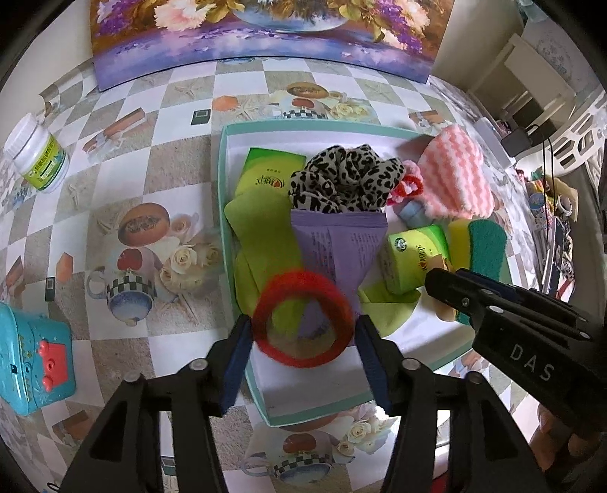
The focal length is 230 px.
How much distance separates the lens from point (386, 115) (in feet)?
0.817

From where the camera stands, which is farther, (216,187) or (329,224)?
(216,187)

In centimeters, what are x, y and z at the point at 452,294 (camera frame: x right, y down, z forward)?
(8.5, 1.9, 11.1)

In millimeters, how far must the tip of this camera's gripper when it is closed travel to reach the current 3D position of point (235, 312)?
44

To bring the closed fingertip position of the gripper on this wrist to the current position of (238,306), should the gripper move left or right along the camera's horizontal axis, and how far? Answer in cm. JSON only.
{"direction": "left", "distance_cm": 4.1}

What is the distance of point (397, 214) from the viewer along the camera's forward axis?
0.673ft

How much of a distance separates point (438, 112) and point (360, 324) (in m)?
0.393

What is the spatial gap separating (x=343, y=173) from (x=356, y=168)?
0.011 metres

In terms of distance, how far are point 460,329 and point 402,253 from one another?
0.390 ft

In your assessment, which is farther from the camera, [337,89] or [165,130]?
[337,89]

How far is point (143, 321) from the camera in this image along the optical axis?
0.145 m

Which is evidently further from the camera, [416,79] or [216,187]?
[416,79]

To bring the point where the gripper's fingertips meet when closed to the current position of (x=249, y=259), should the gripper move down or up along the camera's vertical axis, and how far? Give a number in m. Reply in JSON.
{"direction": "up", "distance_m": 0.036}

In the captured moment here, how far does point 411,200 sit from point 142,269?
0.802 ft

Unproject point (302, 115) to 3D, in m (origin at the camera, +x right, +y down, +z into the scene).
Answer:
(0.000, -0.160, 0.220)

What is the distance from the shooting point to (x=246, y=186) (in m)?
0.158

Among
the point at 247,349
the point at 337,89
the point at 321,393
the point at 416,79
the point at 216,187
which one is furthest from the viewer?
the point at 416,79

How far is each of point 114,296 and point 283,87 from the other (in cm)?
28.9

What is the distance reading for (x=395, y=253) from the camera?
16.4 cm

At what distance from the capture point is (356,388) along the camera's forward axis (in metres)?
0.160

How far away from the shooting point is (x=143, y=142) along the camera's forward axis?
7.04 inches

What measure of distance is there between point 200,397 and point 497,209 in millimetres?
411

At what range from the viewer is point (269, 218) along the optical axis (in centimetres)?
15.4

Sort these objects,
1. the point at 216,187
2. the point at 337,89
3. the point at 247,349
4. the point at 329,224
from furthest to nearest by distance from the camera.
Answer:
1. the point at 337,89
2. the point at 216,187
3. the point at 329,224
4. the point at 247,349

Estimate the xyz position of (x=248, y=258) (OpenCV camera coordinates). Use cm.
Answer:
(-3.9, -0.2, 16.4)

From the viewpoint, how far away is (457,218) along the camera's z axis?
0.184m

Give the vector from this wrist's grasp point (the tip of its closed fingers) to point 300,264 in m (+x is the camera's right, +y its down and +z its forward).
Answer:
(-0.001, -0.032, 0.028)
